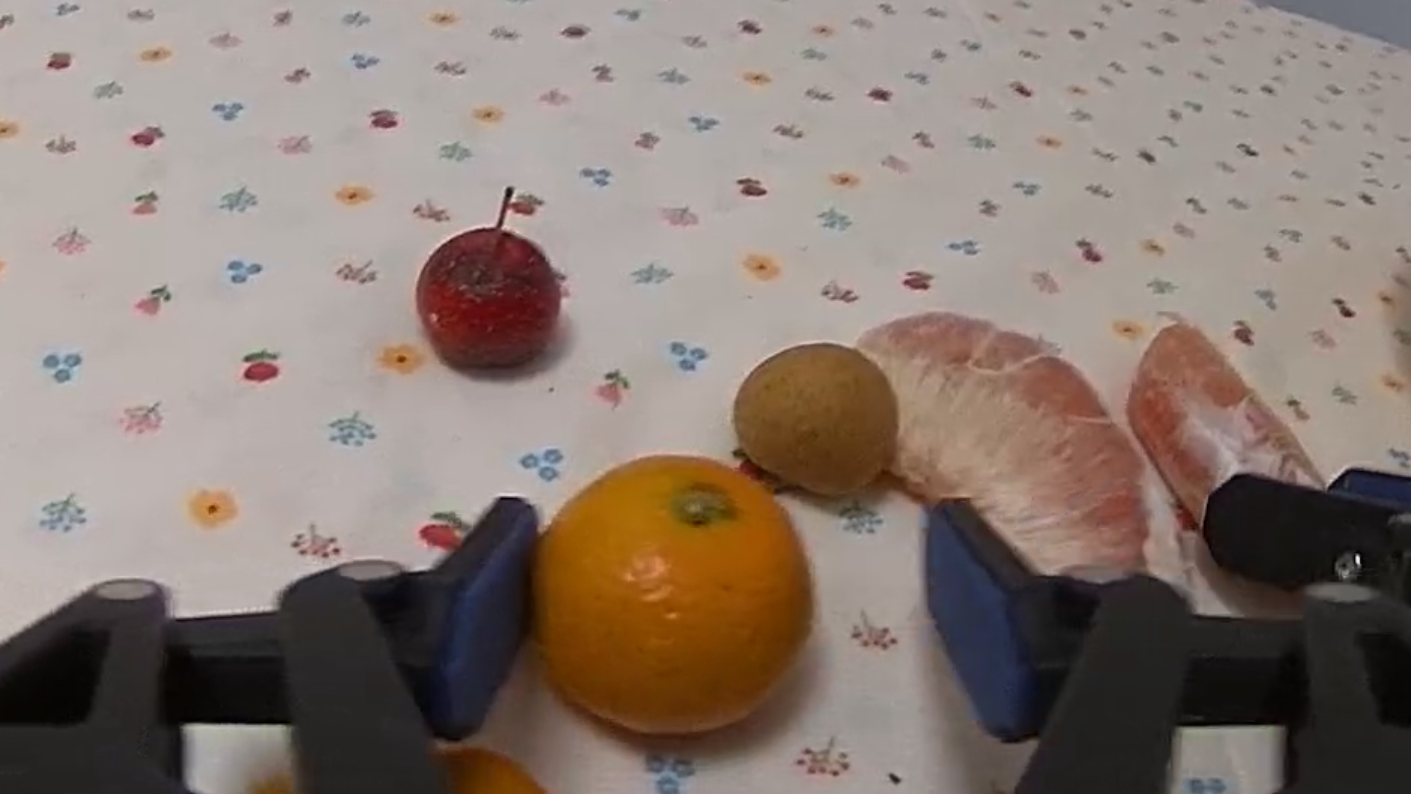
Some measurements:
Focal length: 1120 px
If the small red fruit at (487, 293) and the brown round fruit at (812, 409) exchange spots in this image, where does the small red fruit at (487, 293) sit relative to the brown round fruit at (812, 409), right or left?
right

Which object has less sideways clearance from the picture's right border, the small red fruit at (487, 293) or the brown round fruit at (812, 409)?
the brown round fruit

